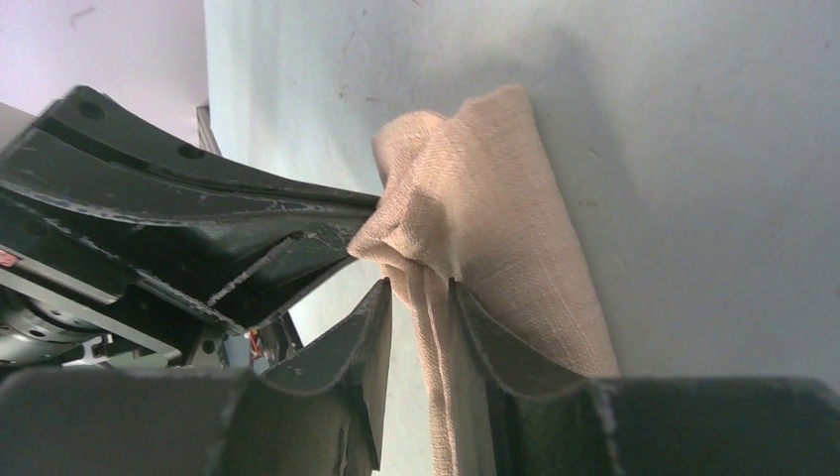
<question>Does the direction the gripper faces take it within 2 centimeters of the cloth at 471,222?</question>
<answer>no</answer>
